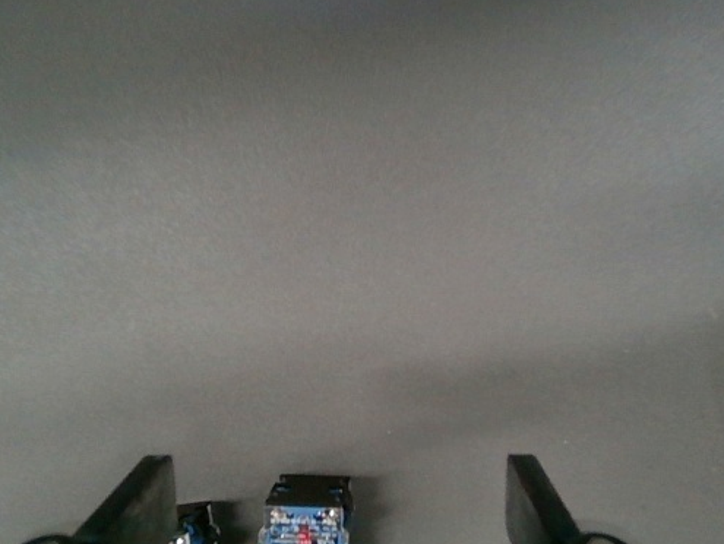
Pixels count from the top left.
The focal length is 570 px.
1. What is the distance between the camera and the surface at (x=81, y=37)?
24.3 cm
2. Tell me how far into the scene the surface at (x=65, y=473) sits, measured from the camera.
26.4 cm
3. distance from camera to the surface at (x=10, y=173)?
25.1 cm
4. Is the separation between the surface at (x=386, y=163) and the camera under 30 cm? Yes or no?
yes
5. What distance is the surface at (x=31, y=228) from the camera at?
25.3 cm
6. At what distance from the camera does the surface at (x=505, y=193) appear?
23.7 cm
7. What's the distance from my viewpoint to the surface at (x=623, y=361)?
24.1 cm
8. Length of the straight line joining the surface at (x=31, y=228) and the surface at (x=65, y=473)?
11.4 cm
